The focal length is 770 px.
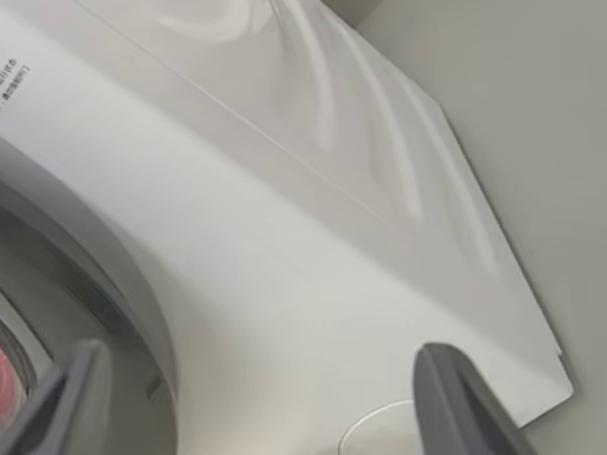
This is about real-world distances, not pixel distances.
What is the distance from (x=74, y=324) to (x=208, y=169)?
4.18 inches

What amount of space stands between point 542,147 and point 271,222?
0.423 metres

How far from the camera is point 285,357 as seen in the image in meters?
0.488

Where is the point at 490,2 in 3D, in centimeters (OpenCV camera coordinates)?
(21.8, -26.4, 96.2)

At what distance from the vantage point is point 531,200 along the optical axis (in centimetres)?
73.1

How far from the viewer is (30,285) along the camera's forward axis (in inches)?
14.81

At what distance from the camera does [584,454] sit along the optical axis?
1.800ft

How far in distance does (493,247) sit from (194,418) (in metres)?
0.290

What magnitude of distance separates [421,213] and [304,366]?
15.3 cm

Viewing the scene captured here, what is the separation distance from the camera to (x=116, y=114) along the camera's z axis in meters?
0.371

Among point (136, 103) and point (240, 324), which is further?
point (240, 324)

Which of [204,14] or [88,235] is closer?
[88,235]

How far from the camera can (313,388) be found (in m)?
0.509

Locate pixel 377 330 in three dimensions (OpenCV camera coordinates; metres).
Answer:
(0.046, 0.065, 0.481)

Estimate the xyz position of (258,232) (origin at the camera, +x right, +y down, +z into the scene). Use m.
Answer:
(-0.025, 0.003, 0.423)

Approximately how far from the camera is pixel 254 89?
486mm

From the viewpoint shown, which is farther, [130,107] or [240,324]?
[240,324]

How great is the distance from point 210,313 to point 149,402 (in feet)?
0.211

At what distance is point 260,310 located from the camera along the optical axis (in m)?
0.459

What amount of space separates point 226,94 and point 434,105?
491 millimetres

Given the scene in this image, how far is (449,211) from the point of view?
0.632 m
